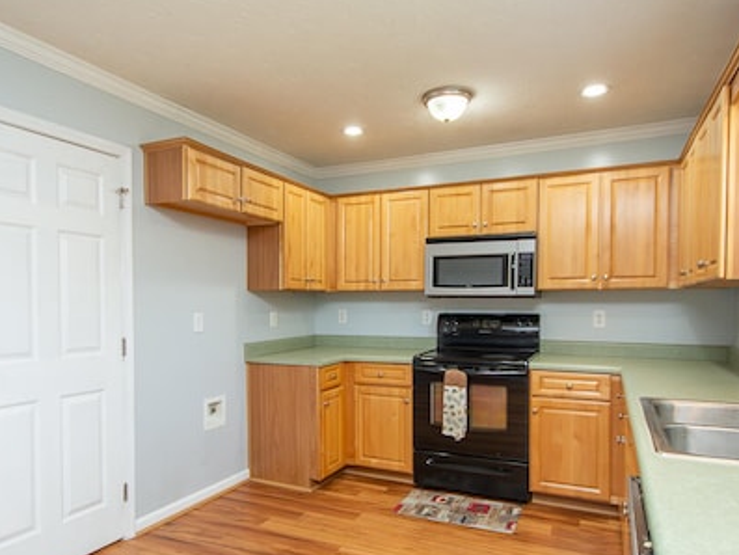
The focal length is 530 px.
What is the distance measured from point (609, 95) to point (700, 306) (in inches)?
59.9

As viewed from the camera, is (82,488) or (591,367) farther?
(591,367)

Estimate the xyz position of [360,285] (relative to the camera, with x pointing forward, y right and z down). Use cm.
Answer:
(416, -9, 8)

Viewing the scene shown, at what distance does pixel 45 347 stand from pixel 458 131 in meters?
2.85

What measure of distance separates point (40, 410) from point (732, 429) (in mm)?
2822

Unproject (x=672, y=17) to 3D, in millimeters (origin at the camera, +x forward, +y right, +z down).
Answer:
(2319, 1236, -1056)

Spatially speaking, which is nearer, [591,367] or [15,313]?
[15,313]

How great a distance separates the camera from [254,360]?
12.1 ft

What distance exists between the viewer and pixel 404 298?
14.2ft

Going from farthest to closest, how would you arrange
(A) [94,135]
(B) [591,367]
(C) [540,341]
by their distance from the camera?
(C) [540,341], (B) [591,367], (A) [94,135]

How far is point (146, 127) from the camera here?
9.69 feet

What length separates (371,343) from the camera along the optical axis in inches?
175

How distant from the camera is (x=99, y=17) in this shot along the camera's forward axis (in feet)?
7.16

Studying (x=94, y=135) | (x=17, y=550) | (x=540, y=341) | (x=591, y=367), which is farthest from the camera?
(x=540, y=341)

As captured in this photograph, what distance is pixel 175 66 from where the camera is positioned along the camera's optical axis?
8.65ft

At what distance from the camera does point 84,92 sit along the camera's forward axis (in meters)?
2.61

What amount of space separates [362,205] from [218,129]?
1.23 m

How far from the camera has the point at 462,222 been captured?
3867 millimetres

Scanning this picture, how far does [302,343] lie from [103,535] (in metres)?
2.14

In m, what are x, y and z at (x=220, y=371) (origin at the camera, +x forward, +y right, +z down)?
(3.47, -1.01, 0.64)

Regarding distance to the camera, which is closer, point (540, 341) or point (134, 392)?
point (134, 392)

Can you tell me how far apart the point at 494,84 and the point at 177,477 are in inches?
114

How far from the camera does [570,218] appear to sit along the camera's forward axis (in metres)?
3.61
